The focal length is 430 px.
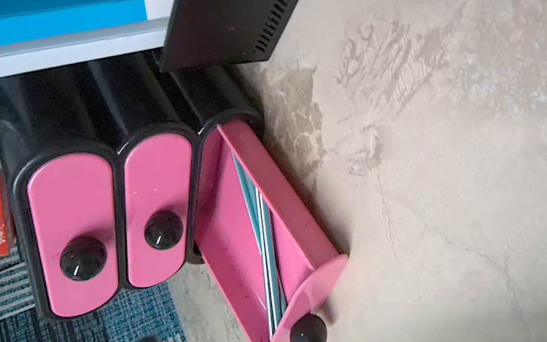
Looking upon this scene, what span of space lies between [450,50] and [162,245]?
11.50 inches

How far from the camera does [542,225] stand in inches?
7.54

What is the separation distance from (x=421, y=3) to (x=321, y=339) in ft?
0.873

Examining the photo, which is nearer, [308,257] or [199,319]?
[308,257]

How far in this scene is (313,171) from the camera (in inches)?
14.20

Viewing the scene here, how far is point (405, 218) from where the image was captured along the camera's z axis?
0.278m

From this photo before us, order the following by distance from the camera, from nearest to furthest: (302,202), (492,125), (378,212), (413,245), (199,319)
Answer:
(492,125), (413,245), (378,212), (302,202), (199,319)

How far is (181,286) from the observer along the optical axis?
2.675 feet

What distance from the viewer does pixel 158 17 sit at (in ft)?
1.012

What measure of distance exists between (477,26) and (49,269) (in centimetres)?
36.3

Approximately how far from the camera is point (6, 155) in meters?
0.344

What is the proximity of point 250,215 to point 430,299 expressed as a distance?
20.8cm

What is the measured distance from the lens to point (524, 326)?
0.215 m

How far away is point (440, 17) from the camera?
0.214 meters

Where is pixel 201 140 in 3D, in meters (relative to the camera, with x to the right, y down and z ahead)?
(-0.056, -0.025, 0.387)

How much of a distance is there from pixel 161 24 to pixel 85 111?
9.6 centimetres

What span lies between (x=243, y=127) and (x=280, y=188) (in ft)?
0.218

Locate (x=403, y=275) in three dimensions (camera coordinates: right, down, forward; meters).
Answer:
(0.090, 0.066, 0.294)

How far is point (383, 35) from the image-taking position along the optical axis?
10.03 inches

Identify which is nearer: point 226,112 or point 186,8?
point 186,8

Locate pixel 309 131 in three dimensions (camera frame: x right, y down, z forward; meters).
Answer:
(0.031, -0.030, 0.351)

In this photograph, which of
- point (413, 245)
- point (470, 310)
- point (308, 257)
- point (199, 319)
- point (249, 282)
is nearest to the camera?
point (470, 310)

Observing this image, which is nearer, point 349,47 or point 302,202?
point 349,47
